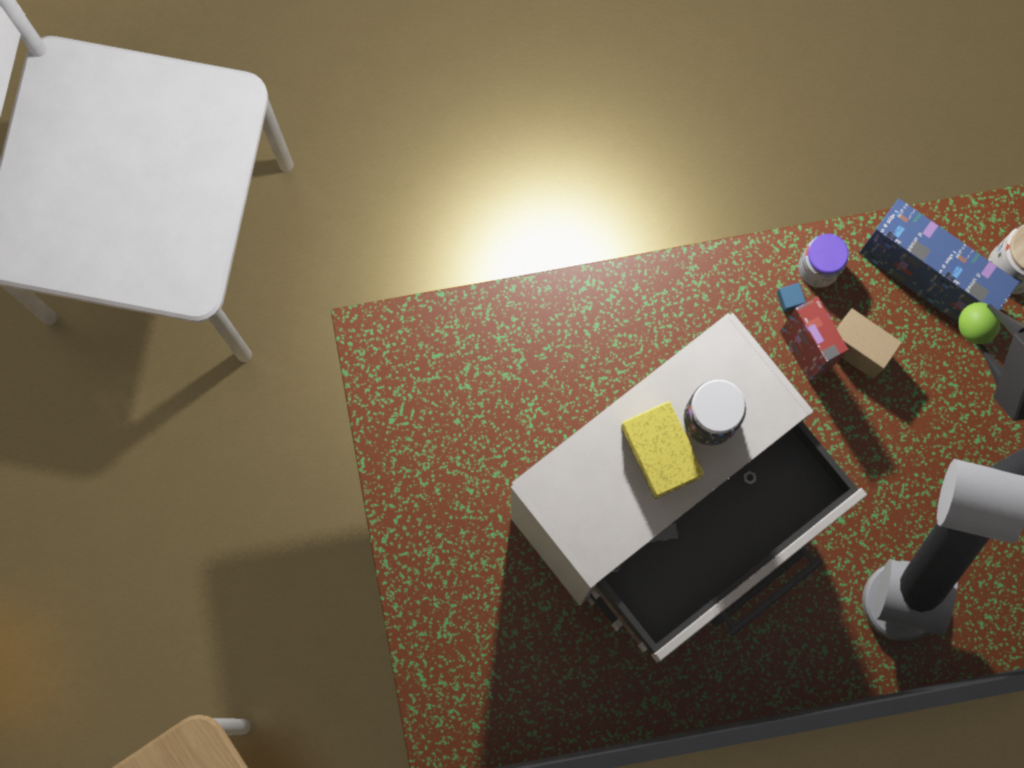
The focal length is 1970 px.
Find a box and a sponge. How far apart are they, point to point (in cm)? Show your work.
Box: at (866, 344), depth ~ 301.1 cm
Sponge: at (662, 450), depth ~ 262.1 cm
Gap in the image plane ~ 37.2 cm
Depth gap = 301.1 - 262.1 = 39.0 cm
Straight-line distance = sqrt(gap in the image plane**2 + depth gap**2) = sqrt(37.2**2 + 39.0**2) = 53.9 cm
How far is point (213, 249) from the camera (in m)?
3.313
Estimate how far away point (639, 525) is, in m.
2.641
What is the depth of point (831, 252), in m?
3.030
